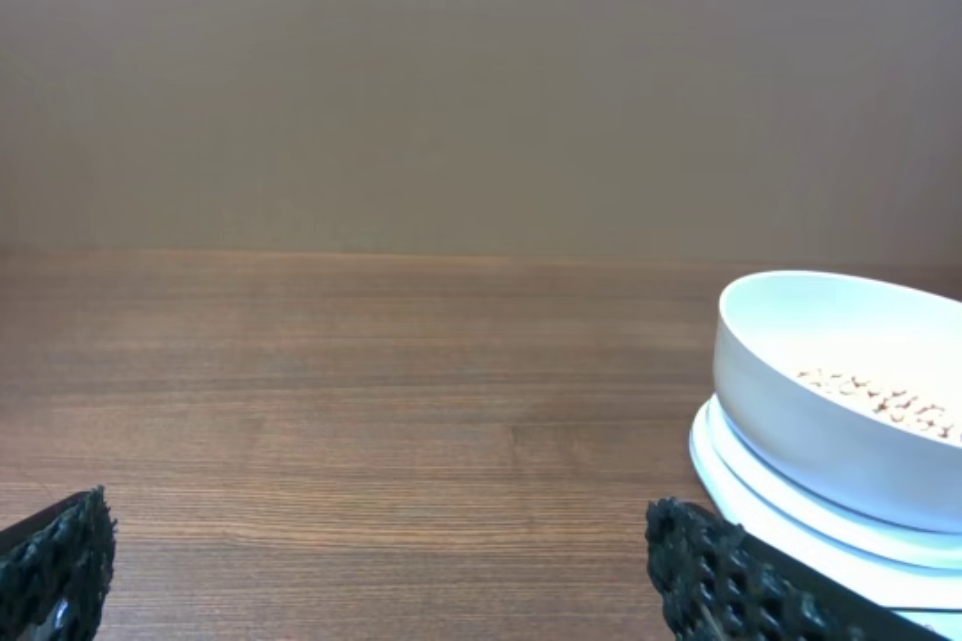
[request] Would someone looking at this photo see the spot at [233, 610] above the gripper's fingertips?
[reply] no
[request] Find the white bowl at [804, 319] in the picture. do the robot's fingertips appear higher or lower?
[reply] lower
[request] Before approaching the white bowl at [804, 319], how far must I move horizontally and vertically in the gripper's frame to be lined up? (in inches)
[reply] 10.1 inches right, then 3.3 inches down
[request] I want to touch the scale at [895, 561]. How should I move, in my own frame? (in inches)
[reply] 9.1 inches right, then 5.6 inches down, then 4.6 inches forward
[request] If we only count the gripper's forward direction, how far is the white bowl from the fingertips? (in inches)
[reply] 10.0 inches
